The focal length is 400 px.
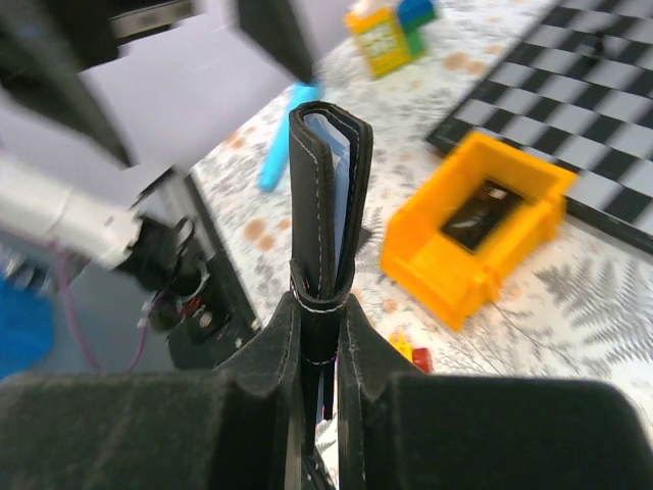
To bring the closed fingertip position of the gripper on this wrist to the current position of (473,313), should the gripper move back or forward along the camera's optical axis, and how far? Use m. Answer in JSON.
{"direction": "forward", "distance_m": 0.274}

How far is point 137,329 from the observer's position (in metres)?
0.649

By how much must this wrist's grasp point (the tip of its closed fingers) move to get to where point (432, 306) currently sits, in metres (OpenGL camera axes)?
(0.111, -0.040, -0.269)

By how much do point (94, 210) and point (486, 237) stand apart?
46.0 cm

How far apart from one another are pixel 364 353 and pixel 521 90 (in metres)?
0.532

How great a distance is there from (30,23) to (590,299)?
45.1 centimetres

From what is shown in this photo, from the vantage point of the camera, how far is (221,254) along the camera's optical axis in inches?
25.11

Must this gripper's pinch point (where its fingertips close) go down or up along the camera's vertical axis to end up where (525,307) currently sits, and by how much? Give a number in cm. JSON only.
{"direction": "down", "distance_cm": 4.0}

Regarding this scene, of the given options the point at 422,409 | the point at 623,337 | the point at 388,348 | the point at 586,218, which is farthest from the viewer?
the point at 586,218

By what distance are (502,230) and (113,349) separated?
2.013 ft

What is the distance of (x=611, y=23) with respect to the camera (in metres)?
0.494

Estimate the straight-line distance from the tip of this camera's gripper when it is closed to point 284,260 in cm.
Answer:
43.3

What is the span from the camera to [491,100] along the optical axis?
1.707 ft

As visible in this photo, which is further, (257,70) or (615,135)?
(257,70)

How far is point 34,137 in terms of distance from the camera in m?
0.668

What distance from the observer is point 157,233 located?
0.535 m

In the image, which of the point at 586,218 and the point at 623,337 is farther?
the point at 586,218

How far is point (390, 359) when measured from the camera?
8.5 centimetres

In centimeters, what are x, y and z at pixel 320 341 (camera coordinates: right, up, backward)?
(-0.2, -2.7, -11.8)

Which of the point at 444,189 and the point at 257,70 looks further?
the point at 257,70

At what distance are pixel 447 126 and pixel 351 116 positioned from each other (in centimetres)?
47.2

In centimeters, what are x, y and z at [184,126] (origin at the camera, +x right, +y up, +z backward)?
(-27.9, 24.0, -77.8)

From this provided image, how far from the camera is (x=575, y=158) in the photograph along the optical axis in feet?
1.421

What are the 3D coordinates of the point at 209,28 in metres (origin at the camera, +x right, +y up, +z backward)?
(-0.203, 0.382, -0.686)

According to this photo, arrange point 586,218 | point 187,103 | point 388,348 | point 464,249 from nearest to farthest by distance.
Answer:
1. point 388,348
2. point 586,218
3. point 464,249
4. point 187,103

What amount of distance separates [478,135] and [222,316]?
409 mm

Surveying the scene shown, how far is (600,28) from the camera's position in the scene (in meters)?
0.498
